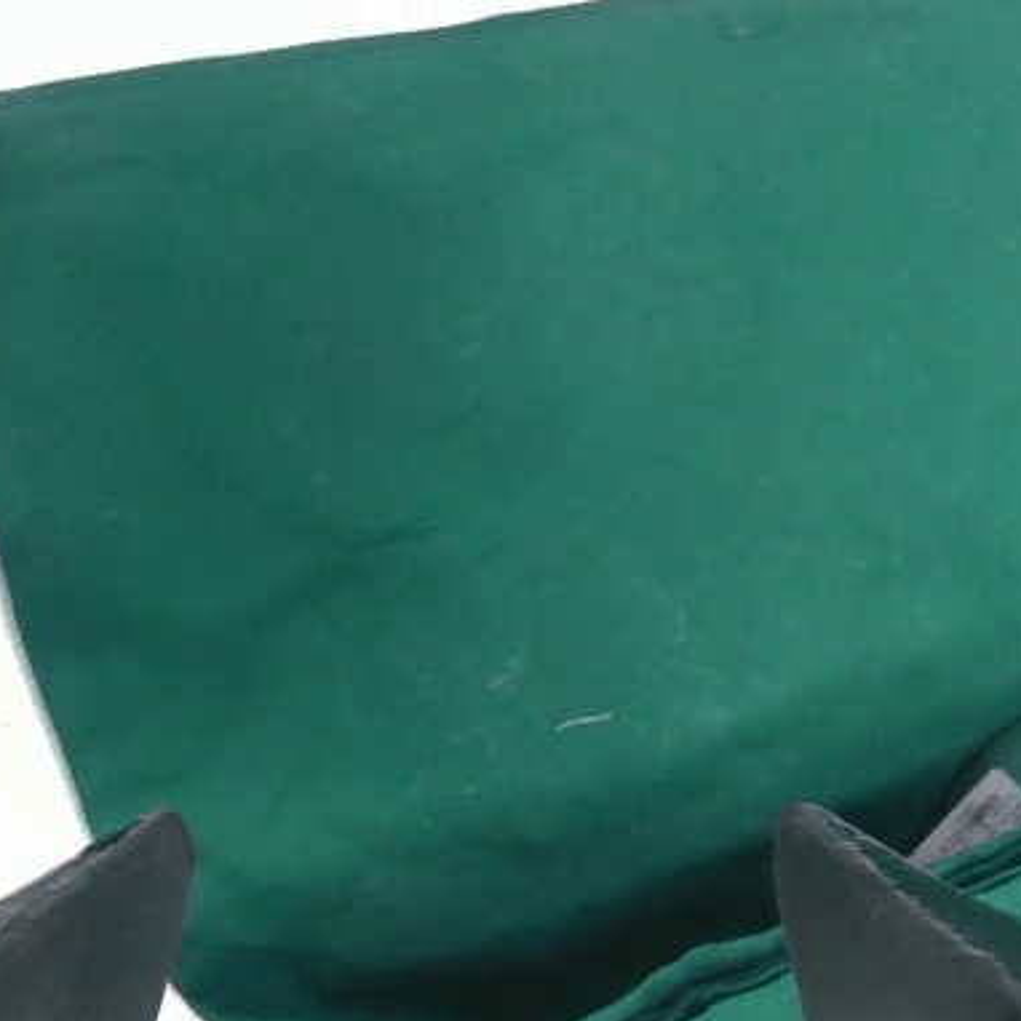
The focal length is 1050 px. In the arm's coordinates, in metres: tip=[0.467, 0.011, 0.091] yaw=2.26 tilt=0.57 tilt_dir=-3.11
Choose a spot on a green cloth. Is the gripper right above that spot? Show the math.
Green cloth: at (543, 447)
Where the gripper would land: (361, 637)
Offset right in the image ≈ 0.038 m
Offset up in the image ≈ 0.036 m
Image right, in the arm's axes = (cos(yaw), sin(yaw)) = (cos(2.26), sin(2.26)) = (-0.636, 0.772)
Image up, in the arm's axes = (-sin(yaw), cos(yaw)) = (-0.772, -0.636)
Move = offset right × image right + offset up × image up = 0.038 × (-0.636, 0.772) + 0.036 × (-0.772, -0.636) = (-0.052, 0.006) m
Goal = tip + move = (0.467, 0.011) + (-0.052, 0.006) = (0.415, 0.017) m
Distance to move = √((-0.052)² + 0.006²) = 0.052 m
Lined up (within 0.02 m)? 0.052 ≥ 0.02, so no
